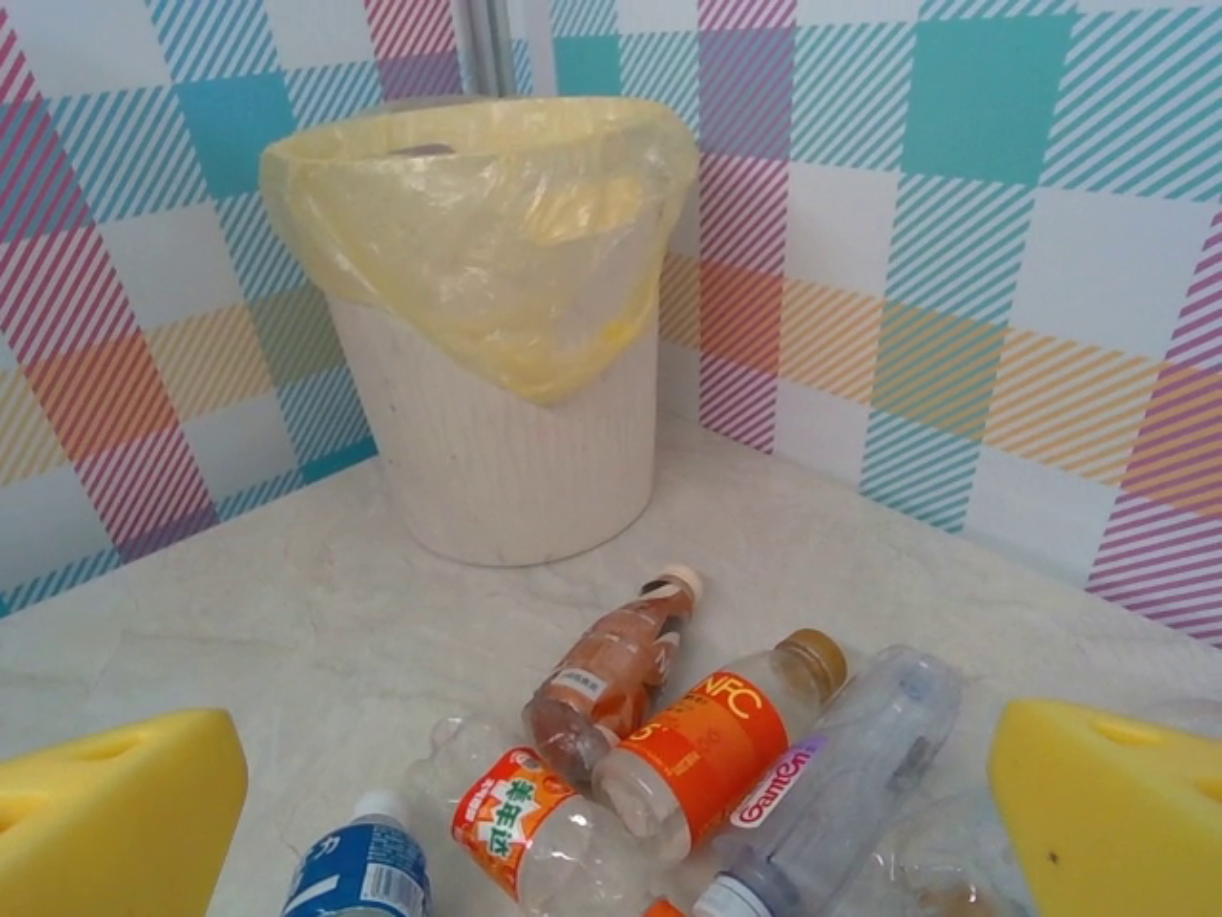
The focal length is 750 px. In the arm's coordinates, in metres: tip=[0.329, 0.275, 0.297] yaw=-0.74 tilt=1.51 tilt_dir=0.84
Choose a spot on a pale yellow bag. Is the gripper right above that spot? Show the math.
Pale yellow bag: pixel (478, 201)
Spot straight below the gripper: below the image
Gap right in the image ≈ -0.070 m
Gap up in the image ≈ 0.348 m
Image right, in the arm's axes = (cos(yaw), sin(yaw)) = (cos(-0.74), sin(-0.74)) = (0.738, -0.674)
Image up, in the arm's axes = (-sin(yaw), cos(yaw)) = (0.674, 0.738)
Move = gap right × image right + gap up × image up = -0.070 × (0.738, -0.674) + 0.348 × (0.674, 0.738) = (0.183, 0.304) m
New position = tip + move = (0.329, 0.275) + (0.183, 0.304) = (0.512, 0.579) m
Length of the move = √(0.183² + 0.304²) = 0.355 m
Lined up (within 0.02 m)? 0.355 ≥ 0.02, so no
